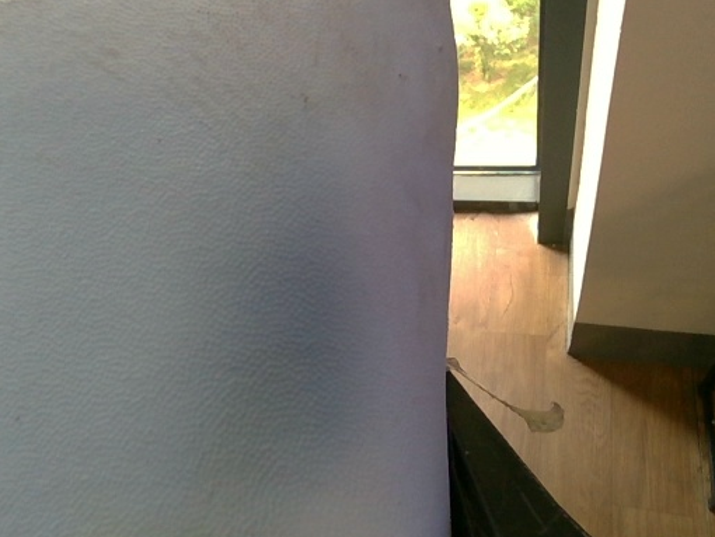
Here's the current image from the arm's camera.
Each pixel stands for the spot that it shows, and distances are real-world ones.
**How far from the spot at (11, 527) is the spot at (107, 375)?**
1.9 centimeters

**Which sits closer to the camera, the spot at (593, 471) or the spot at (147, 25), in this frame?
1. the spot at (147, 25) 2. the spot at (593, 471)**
1.

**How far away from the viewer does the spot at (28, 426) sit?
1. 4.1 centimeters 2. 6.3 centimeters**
2.

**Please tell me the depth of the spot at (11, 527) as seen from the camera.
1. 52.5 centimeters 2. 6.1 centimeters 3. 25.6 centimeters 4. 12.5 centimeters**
2.

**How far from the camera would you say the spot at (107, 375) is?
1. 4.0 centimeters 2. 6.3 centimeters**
2.

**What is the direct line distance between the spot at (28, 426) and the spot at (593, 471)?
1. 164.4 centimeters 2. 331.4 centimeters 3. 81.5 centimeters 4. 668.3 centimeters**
3.

